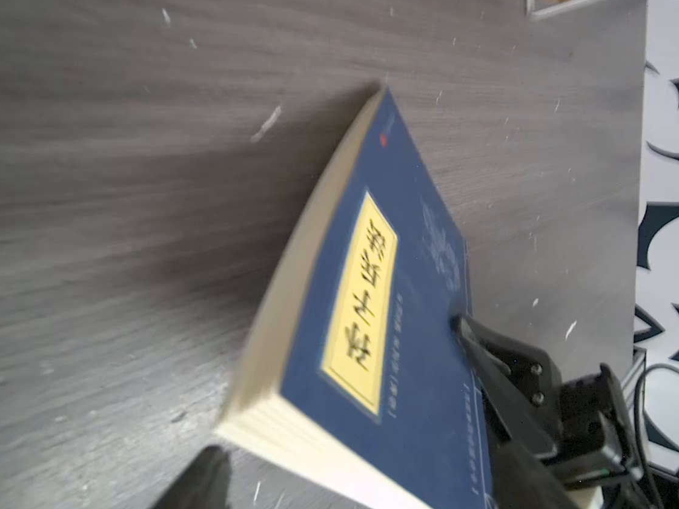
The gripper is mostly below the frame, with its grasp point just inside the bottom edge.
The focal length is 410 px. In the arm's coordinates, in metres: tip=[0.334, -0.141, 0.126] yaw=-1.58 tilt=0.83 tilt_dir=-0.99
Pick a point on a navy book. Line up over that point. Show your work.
Navy book: at (354, 397)
Where the gripper would land: (292, 430)
Offset right in the picture ≈ 0.025 m
Offset up in the picture ≈ 0.001 m
Picture right, in the arm's axes = (cos(yaw), sin(yaw)) = (cos(-1.58), sin(-1.58)) = (-0.009, -1.000)
Picture up, in the arm's axes = (-sin(yaw), cos(yaw)) = (1.000, -0.009)
Move = offset right × picture right + offset up × picture up = 0.025 × (-0.009, -1.000) + 0.001 × (1.000, -0.009) = (0.001, -0.025) m
Goal = tip + move = (0.334, -0.141) + (0.001, -0.025) = (0.335, -0.166) m
Distance to move = √(0.001² + (-0.025)²) = 0.025 m
Lined up to begin with (within 0.02 m)? 0.025 ≥ 0.02, so no
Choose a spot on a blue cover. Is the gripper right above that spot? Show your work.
Blue cover: at (423, 437)
Where the gripper would land: (292, 430)
Offset right in the picture ≈ 0.062 m
Offset up in the picture ≈ -0.024 m
Picture right, in the arm's axes = (cos(yaw), sin(yaw)) = (cos(-1.58), sin(-1.58)) = (-0.009, -1.000)
Picture up, in the arm's axes = (-sin(yaw), cos(yaw)) = (1.000, -0.009)
Move = offset right × picture right + offset up × picture up = 0.062 × (-0.009, -1.000) + (-0.024) × (1.000, -0.009) = (-0.025, -0.062) m
Goal = tip + move = (0.334, -0.141) + (-0.025, -0.062) = (0.309, -0.203) m
Distance to move = √((-0.025)² + (-0.062)²) = 0.067 m
Lined up (within 0.02 m)? 0.067 ≥ 0.02, so no
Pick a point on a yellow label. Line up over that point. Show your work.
Yellow label: at (351, 362)
Where the gripper would land: (292, 430)
Offset right in the picture ≈ 0.027 m
Offset up in the picture ≈ 0.010 m
Picture right, in the arm's axes = (cos(yaw), sin(yaw)) = (cos(-1.58), sin(-1.58)) = (-0.009, -1.000)
Picture up, in the arm's axes = (-sin(yaw), cos(yaw)) = (1.000, -0.009)
Move = offset right × picture right + offset up × picture up = 0.027 × (-0.009, -1.000) + 0.010 × (1.000, -0.009) = (0.010, -0.027) m
Goal = tip + move = (0.334, -0.141) + (0.010, -0.027) = (0.344, -0.168) m
Distance to move = √(0.010² + (-0.027)²) = 0.029 m
Lined up to begin with (within 0.02 m)? 0.029 ≥ 0.02, so no
